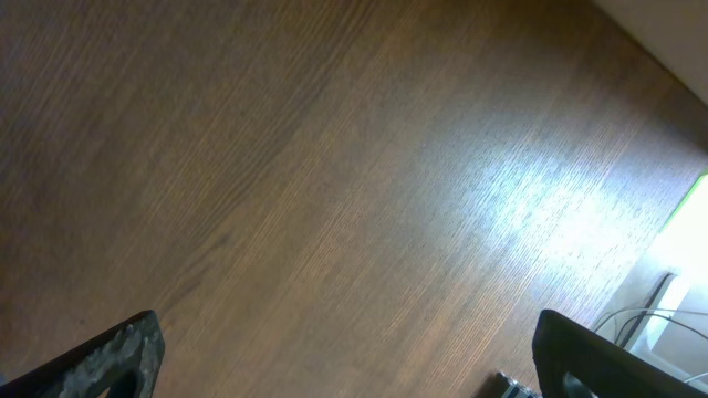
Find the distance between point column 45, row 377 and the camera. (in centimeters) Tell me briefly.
Approximately 6.2 centimetres.
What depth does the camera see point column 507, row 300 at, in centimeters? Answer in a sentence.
I'd estimate 37.6 centimetres.
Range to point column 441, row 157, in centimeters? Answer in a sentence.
The camera is 34.8 centimetres from point column 441, row 157.
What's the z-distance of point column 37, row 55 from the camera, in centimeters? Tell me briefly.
Approximately 29.7 centimetres.
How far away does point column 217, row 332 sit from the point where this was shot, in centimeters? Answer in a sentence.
Its depth is about 34.4 centimetres.
